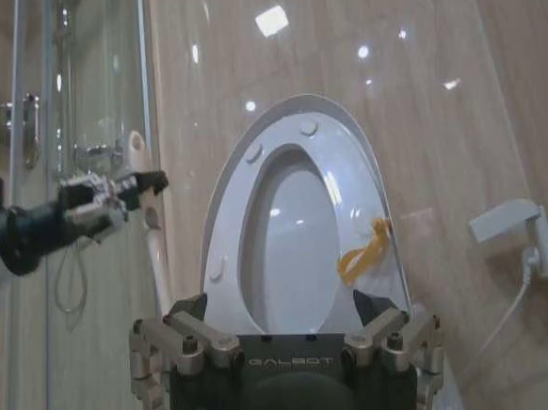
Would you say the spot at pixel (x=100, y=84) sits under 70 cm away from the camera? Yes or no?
no

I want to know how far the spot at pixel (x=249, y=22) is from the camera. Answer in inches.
approx. 41.8 in

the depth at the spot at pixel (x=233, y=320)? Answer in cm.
approx. 54.4 cm

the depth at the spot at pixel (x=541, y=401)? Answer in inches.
approx. 24.3 in

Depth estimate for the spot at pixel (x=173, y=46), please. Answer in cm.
approx. 121.0 cm

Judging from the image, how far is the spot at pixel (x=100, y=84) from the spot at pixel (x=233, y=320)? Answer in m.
approx. 1.116 m

